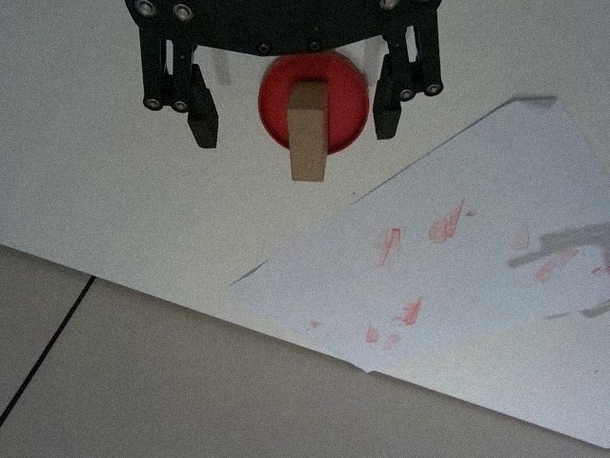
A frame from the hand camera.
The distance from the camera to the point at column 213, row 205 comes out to 31 centimetres.
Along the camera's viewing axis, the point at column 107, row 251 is 37 centimetres out.
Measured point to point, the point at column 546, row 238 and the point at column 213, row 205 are 26 centimetres apart.
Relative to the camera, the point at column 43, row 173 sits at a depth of 31 centimetres.
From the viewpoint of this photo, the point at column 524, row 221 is 27 centimetres away.
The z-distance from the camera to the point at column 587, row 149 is 23 centimetres.
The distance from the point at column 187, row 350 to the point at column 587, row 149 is 39 centimetres.
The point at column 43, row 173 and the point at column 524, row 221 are 38 centimetres apart.
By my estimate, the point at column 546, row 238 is 28 centimetres from the camera.
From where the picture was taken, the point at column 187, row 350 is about 40 centimetres away.
